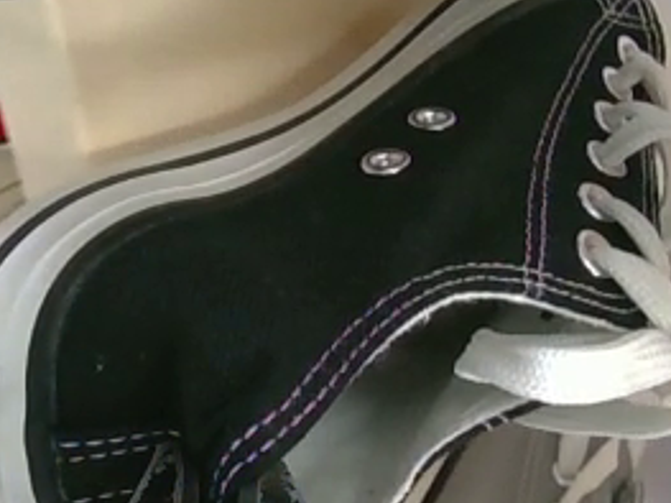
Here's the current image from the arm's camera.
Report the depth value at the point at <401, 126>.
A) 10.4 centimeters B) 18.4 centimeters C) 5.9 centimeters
B) 18.4 centimeters

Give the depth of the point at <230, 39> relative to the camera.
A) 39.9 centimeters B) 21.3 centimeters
B) 21.3 centimeters

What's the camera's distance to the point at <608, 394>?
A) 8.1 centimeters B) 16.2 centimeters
B) 16.2 centimeters

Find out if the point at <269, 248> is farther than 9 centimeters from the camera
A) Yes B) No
A) Yes

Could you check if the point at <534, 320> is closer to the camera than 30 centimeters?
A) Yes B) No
A) Yes

